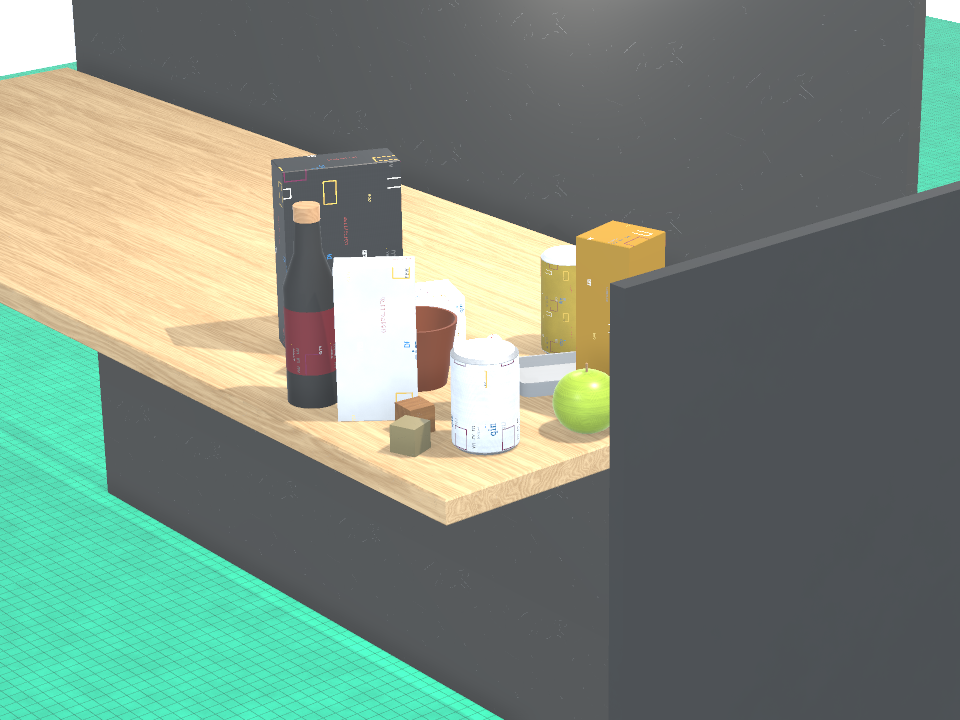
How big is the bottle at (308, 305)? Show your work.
Real size ~ 23.7 cm
Edge pixels: (304, 201), (312, 408)
Apparent size = sqrt((312 - 304)**2 + (408 - 201)**2) = 207 px
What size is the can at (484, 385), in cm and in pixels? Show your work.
Real size ~ 12.5 cm
Edge pixels: (484, 338), (486, 454)
Apparent size = sqrt((486 - 484)**2 + (454 - 338)**2) = 116 px
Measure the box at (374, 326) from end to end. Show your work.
Real size ~ 18.5 cm
Edge pixels: (373, 257), (377, 420)
Apparent size = sqrt((377 - 373)**2 + (420 - 257)**2) = 163 px
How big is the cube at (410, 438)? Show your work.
Real size ~ 4.4 cm
Edge pixels: (410, 416), (410, 456)
Apparent size = 456 - 416 = 40 px
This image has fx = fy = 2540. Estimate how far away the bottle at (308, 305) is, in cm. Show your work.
Distance = focal length * real size / apparent size = 2540 * 23.7 / 207 = 290.8 cm
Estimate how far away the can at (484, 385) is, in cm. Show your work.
Distance = focal length * real size / apparent size = 2540 * 12.5 / 116 = 273.7 cm
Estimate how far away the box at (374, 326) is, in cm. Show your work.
Distance = focal length * real size / apparent size = 2540 * 18.5 / 163 = 288.3 cm
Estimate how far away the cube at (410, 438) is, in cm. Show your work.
Distance = focal length * real size / apparent size = 2540 * 4.4 / 40 = 279.4 cm
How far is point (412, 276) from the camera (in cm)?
276.7
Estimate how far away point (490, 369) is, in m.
2.691
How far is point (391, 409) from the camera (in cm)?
282.2
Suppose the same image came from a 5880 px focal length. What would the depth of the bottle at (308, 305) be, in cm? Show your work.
Distance = focal length * real size / apparent size = 5880 * 23.7 / 207 = 673.2 cm
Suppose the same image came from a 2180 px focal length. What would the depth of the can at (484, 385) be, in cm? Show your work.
Distance = focal length * real size / apparent size = 2180 * 12.5 / 116 = 234.9 cm
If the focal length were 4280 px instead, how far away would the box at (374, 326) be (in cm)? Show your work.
Distance = focal length * real size / apparent size = 4280 * 18.5 / 163 = 485.8 cm
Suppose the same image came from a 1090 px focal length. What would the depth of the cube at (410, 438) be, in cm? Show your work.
Distance = focal length * real size / apparent size = 1090 * 4.4 / 40 = 119.9 cm
